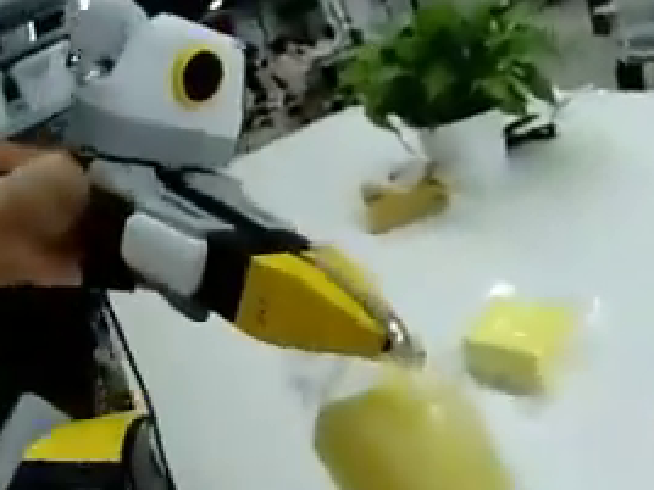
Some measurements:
I'm wondering how far the yellow silicone block at (x=518, y=340) is from the green plant at (x=455, y=64).
Answer:
491 mm.
I'm about to grab the green plant. How wide is it?
Answer:
186 mm.
Which is farther away in this picture, the green plant or the yellow silicone block at (x=518, y=340)?
Answer:
The green plant.
